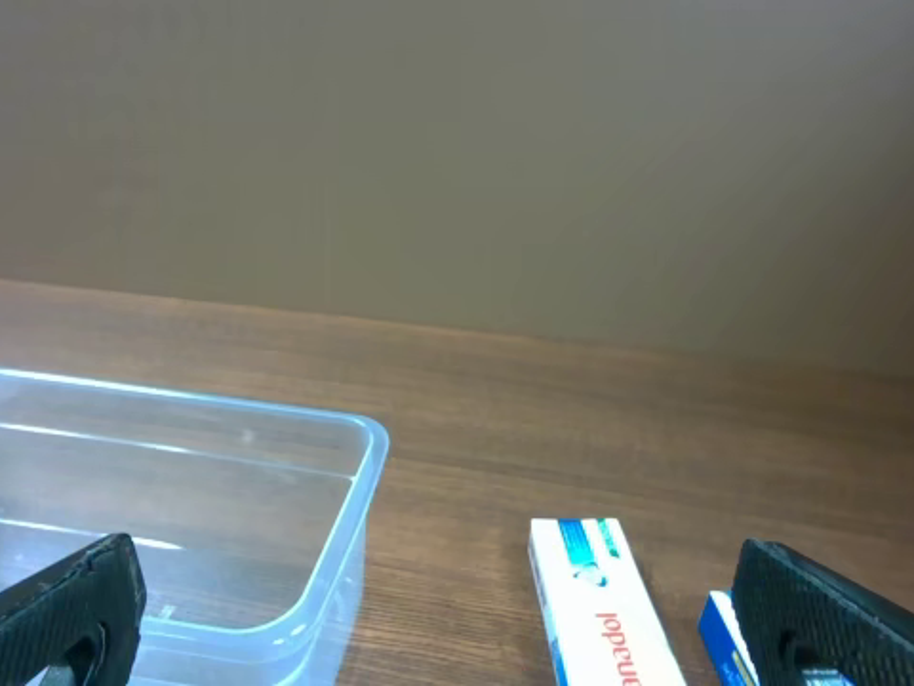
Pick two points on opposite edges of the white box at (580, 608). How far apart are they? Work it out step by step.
Physical size ~ 5.4 cm
Endpoints: (542, 617), (646, 593)
Size in pixels = sqrt((646 - 542)**2 + (617 - 593)**2) = 107 px
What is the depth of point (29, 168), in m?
0.625
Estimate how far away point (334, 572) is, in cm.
21.6
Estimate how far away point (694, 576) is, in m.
0.353
